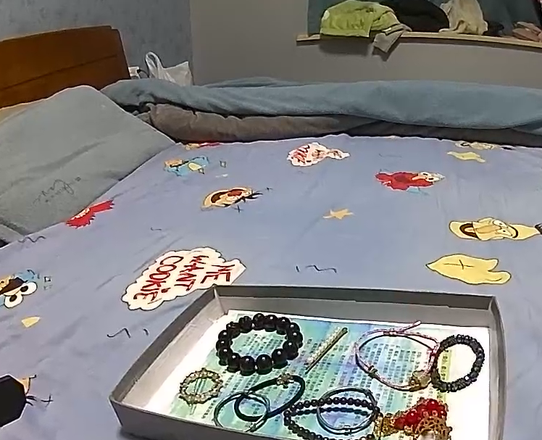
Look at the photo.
### Where along the depth axis is point x=461, y=188, counting from the camera? No need to be exact. Tell me briefly.
The z-distance from the camera to point x=461, y=188 is 76 cm.

### Point x=438, y=155 is how far from the camera? No need to be exact. Tell me briefly.
From where the picture was taken, point x=438, y=155 is about 100 cm away.

### Give the depth of point x=26, y=388 relative to the camera. No need to be exact. Tell me briefly.
The range from the camera to point x=26, y=388 is 40 cm.

### camera to point x=262, y=55 distance pls
No need to be exact. Tell me briefly.
Measured from the camera, point x=262, y=55 is 245 cm away.

